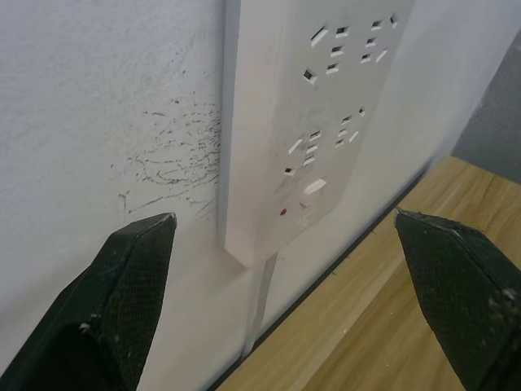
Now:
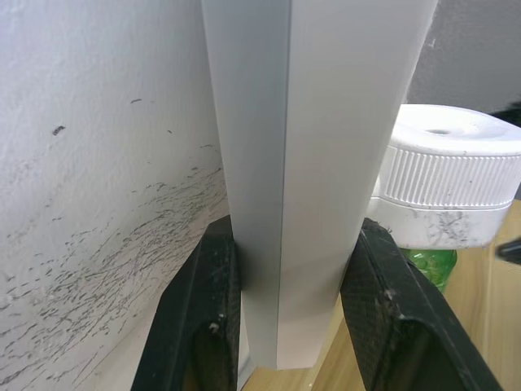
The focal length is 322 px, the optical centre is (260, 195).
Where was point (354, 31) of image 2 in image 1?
out of view
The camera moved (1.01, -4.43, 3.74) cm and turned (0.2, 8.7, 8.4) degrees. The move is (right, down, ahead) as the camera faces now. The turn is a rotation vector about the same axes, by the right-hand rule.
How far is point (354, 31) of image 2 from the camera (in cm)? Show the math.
Match in image 1: out of view, so can't triangulate
Estimated depth ≈ 4.7 cm
